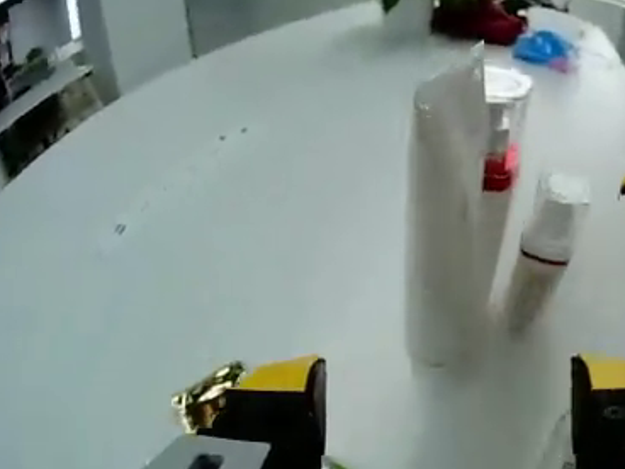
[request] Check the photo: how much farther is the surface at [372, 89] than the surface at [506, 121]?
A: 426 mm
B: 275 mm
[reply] A
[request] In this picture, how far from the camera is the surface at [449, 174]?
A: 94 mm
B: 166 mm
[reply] A
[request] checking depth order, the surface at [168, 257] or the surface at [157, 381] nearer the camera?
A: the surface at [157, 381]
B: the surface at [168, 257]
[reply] A
